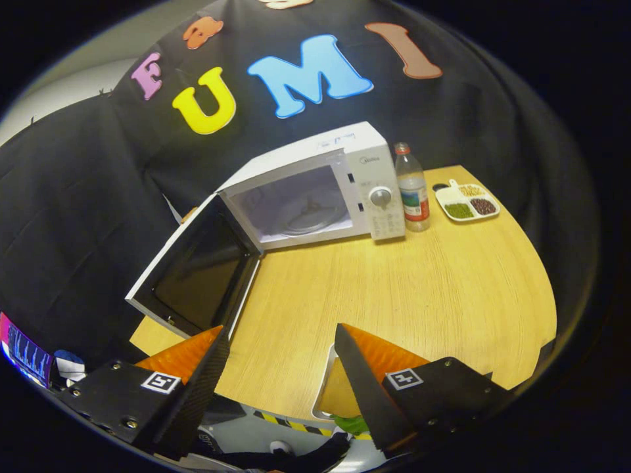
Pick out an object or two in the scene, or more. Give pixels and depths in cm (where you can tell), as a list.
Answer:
- small divided dish [468, 201]
- plastic water bottle [413, 190]
- wooden table [420, 296]: 33.5 cm
- white-rimmed plate [318, 409]
- glass turntable [310, 219]
- white microwave [375, 171]: 35.3 cm

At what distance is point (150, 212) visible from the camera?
90.2cm

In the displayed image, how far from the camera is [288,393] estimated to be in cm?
25.8

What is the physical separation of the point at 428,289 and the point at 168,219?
4.067 ft

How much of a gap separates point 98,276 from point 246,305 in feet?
2.822

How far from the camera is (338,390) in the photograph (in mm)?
232

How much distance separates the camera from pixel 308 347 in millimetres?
328

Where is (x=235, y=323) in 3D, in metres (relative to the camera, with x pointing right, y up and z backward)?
(-0.167, -0.217, -0.407)

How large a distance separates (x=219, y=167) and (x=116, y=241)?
674 millimetres

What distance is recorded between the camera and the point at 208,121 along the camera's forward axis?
666 mm

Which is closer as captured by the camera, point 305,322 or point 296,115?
point 305,322

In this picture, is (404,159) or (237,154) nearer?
(404,159)

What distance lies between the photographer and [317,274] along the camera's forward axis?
0.458m

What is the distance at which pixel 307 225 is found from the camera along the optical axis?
21.68 inches

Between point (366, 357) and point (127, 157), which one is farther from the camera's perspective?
point (127, 157)

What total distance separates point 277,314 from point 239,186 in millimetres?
326

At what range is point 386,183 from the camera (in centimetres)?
36.5

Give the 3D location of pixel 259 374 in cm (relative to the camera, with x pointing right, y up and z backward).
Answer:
(-8.9, -28.2, -30.0)
